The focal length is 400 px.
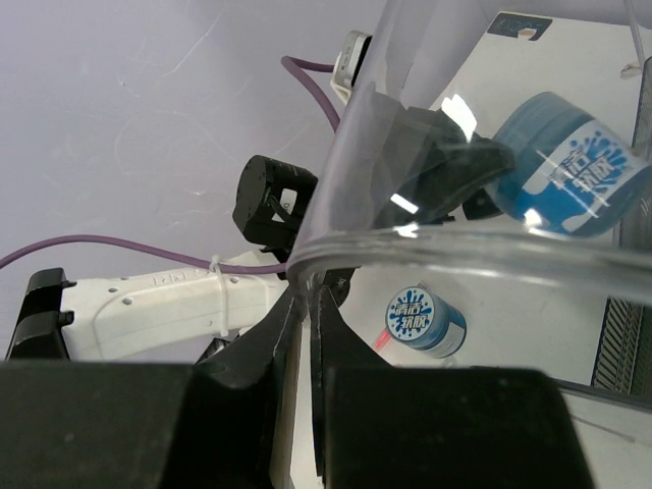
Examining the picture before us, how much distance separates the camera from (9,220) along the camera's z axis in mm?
518

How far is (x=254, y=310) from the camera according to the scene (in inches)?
14.11

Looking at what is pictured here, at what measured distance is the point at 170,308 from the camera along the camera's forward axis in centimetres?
32.5

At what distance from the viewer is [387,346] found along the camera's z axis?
1.684ft

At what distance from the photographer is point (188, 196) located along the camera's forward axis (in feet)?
2.004

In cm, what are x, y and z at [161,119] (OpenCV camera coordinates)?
(-22.5, -17.8, 54.0)

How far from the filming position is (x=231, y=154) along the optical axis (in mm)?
605

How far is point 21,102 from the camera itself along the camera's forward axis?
1.514 ft

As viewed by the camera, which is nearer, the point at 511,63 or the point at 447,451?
the point at 447,451

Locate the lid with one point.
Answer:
(428, 255)

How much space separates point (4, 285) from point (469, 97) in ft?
2.356

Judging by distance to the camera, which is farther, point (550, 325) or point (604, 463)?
point (550, 325)

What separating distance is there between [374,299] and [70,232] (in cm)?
44.1

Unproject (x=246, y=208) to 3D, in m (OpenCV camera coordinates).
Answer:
(-0.067, -0.035, 0.331)

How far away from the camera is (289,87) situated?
58.9 centimetres

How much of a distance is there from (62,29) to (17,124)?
125 millimetres

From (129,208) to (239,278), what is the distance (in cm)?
32.3

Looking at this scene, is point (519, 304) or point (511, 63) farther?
point (511, 63)
